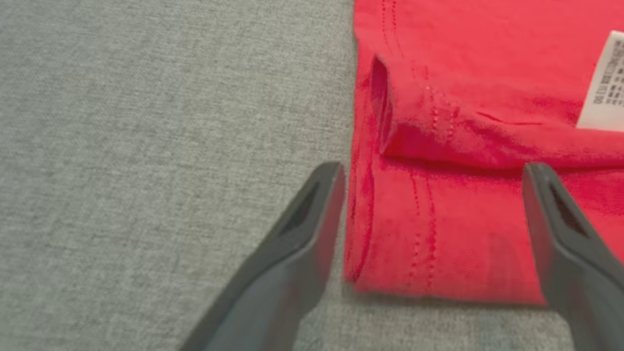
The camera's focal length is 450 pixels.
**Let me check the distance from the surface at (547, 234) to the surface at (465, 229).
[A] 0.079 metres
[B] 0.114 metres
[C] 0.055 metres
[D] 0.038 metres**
[D]

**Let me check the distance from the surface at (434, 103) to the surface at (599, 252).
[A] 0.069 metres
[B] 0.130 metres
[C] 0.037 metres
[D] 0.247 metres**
[A]

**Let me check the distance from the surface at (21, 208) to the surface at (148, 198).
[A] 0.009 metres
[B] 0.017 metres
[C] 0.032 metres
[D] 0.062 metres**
[C]

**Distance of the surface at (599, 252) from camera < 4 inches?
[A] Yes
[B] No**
[A]

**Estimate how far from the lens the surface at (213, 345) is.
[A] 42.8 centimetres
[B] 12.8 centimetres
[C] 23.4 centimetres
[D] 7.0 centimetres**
[D]

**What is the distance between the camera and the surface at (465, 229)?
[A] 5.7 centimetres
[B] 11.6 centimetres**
[B]

